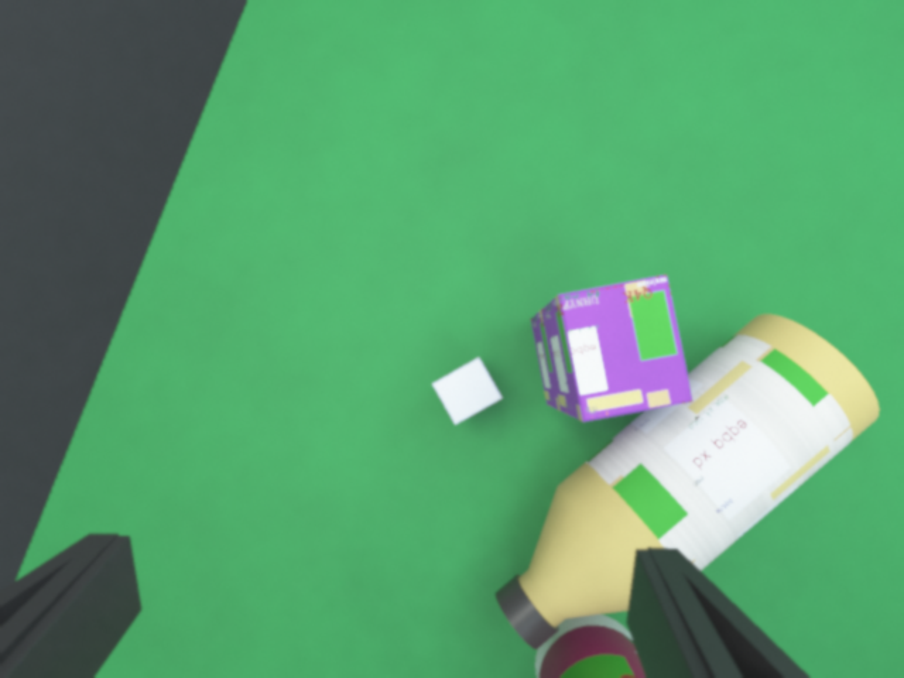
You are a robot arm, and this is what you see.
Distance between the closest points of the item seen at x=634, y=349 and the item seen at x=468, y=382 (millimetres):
25
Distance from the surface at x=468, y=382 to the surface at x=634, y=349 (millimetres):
75
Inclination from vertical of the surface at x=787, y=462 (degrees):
69
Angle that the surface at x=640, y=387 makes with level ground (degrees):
0
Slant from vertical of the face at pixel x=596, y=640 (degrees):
0
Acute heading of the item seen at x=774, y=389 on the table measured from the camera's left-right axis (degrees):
40
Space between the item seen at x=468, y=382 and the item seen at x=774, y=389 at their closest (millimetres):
50
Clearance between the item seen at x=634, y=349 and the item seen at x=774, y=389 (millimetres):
9
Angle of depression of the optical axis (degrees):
86
